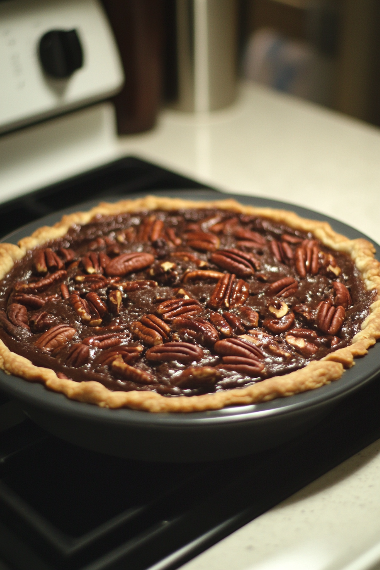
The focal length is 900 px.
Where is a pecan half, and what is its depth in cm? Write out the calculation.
Pixel: (175, 353)
Edge pixels: (145, 354), (202, 352)
Size in the image = sqrt((202 - 145)**2 + (354 - 352)**2) = 57 px
Physical size ~ 3.5 cm
Distance from the camera = focal length * physical size / size in the image = 900 * 3.5 / 57 = 55.3 cm
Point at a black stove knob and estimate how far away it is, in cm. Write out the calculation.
Pixel: (60, 52)
Edge pixels: (59, 29), (62, 77)
Size in the image = sqrt((62 - 59)**2 + (77 - 29)**2) = 48 px
Physical size ~ 4.0 cm
Distance from the camera = focal length * physical size / size in the image = 900 * 4.0 / 48 = 75.0 cm
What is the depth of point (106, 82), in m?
0.813
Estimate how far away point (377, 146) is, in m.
0.879
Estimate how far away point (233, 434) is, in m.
0.500
